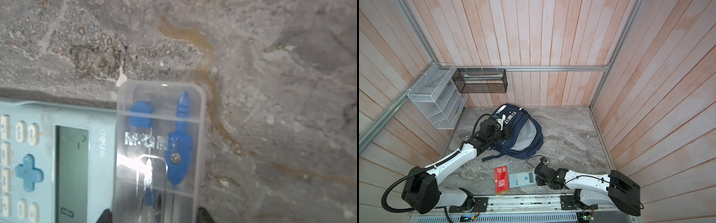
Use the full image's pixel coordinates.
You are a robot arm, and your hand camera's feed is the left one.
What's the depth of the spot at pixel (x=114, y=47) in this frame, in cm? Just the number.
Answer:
10.3
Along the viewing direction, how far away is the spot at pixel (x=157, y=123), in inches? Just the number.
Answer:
3.5
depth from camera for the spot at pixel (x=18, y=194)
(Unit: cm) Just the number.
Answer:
10.4
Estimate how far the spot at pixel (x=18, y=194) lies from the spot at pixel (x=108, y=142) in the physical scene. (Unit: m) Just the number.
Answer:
0.075
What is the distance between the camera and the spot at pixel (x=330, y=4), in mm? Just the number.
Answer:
84
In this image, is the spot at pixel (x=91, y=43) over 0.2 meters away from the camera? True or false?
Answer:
false
